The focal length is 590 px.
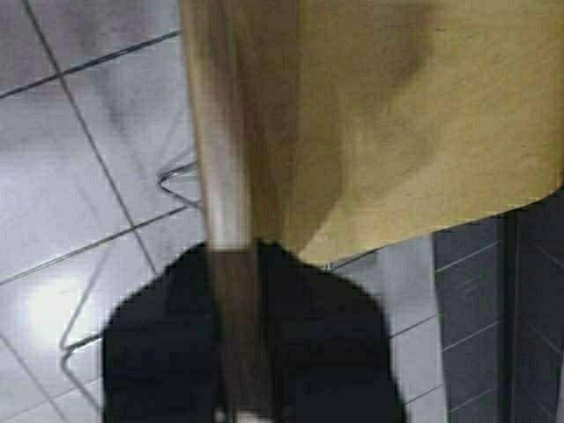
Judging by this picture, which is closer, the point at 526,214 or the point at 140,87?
the point at 140,87

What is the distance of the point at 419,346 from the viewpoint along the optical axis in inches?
51.83

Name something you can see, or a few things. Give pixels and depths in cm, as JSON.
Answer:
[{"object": "tiled floor", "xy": [78, 221], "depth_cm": 94.2}]

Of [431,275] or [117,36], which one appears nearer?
[117,36]

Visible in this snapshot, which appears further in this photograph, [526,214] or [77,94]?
[526,214]

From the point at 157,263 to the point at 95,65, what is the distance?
0.34 meters

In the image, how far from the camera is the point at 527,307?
147.2cm

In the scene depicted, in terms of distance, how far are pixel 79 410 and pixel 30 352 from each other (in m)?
0.17

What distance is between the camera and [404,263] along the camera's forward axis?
3.938ft

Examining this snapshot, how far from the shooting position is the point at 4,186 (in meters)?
0.88

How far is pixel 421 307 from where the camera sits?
1.27 m

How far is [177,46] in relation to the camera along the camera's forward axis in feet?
2.79

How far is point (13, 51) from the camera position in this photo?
0.78m

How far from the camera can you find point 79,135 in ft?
2.85

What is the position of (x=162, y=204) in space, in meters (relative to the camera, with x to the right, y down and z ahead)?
(-0.199, -0.039, 0.955)

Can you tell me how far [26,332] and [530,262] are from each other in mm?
1111

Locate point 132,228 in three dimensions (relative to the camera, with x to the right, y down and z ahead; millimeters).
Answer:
(-252, 2, 968)

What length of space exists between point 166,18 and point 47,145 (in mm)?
259
